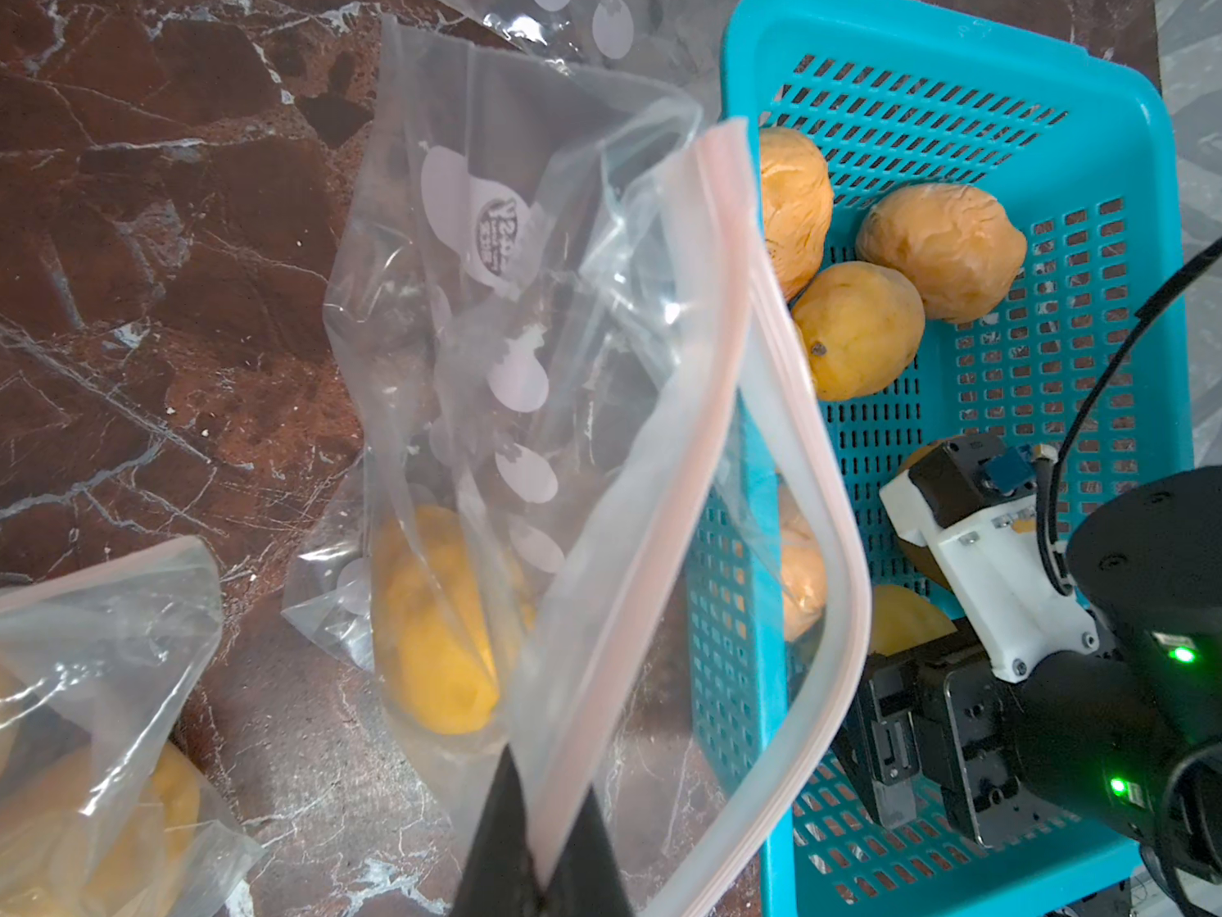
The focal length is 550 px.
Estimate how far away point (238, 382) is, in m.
0.24
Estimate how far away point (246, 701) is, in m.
0.24
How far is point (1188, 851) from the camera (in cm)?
17.0
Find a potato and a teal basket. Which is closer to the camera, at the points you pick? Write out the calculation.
Potato: at (936, 232), depth ≈ 29.3 cm
Teal basket: at (925, 96), depth ≈ 25.5 cm
Compare the depths: 25.5 < 29.3
Answer: teal basket
